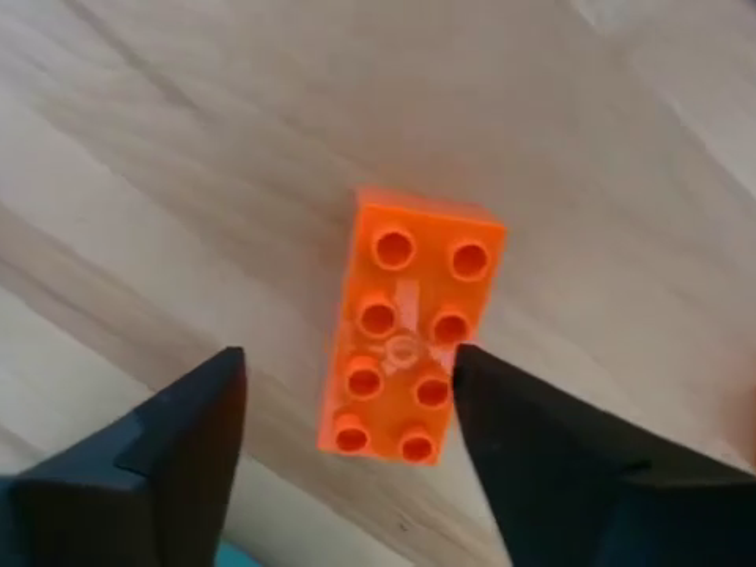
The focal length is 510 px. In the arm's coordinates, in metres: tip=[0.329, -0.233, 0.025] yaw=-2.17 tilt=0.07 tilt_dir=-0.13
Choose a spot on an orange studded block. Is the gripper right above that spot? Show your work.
Orange studded block: pixel (410, 339)
Spot straight below the gripper: (350, 347)
Offset right in the picture ≈ 0.015 m
Offset up in the picture ≈ 0.002 m
Picture right, in the arm's axes = (cos(yaw), sin(yaw)) = (cos(-2.17), sin(-2.17)) = (-0.564, -0.826)
Picture up, in the arm's axes = (-sin(yaw), cos(yaw)) = (0.826, -0.564)
Move = offset right × picture right + offset up × picture up = 0.015 × (-0.564, -0.826) + 0.002 × (0.826, -0.564) = (-0.007, -0.014) m
New position = tip + move = (0.329, -0.233) + (-0.007, -0.014) = (0.322, -0.247) m
Distance to move = √((-0.007)² + (-0.014)²) = 0.016 m
Lined up (within 0.02 m)? 0.016 < 0.02, so yes
